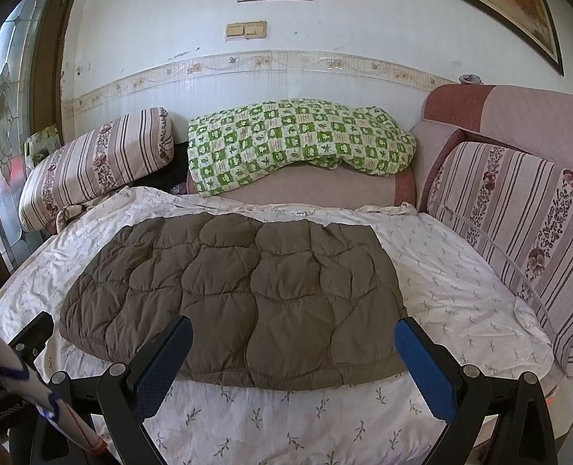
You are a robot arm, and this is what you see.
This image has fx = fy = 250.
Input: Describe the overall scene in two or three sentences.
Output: The view looks across a bed with a pale patterned sheet and a dark grey quilted item spread over it. A green and white patterned pillow lies at the back, with striped cushions along the sides and a plain white wall behind. Black gripper fingers are visible at the bottom of the photo.
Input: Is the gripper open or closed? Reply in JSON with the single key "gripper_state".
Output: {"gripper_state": "open"}
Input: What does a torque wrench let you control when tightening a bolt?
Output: How much torque is applied
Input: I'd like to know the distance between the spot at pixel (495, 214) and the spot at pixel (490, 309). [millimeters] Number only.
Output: 265
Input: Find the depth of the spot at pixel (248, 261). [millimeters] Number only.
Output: 346
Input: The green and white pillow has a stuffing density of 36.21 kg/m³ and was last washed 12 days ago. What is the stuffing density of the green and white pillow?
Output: The stuffing density of the green and white pillow is 36.21 kg/m³.
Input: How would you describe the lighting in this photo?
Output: Bright and fairly even
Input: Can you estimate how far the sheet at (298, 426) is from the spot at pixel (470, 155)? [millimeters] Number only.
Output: 815
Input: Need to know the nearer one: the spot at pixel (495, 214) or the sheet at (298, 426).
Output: sheet at (298, 426)
